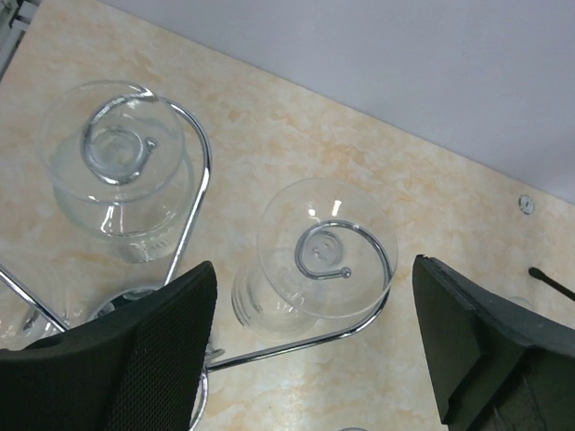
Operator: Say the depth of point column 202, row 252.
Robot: 516mm
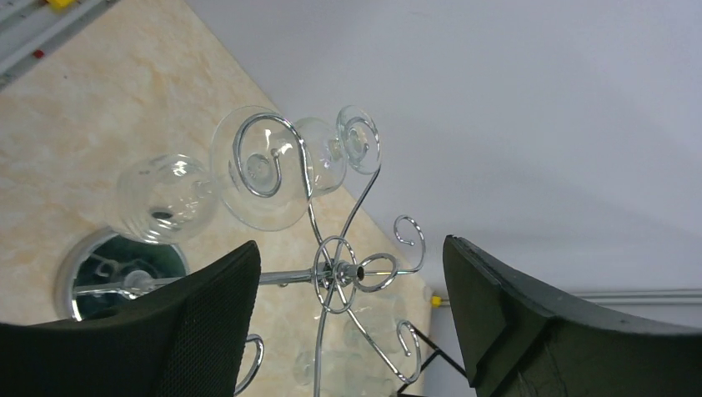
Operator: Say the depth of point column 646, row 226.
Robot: 754mm
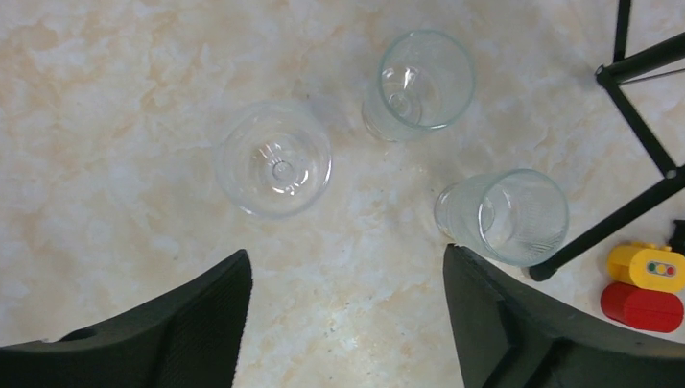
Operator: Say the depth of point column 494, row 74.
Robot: 399mm
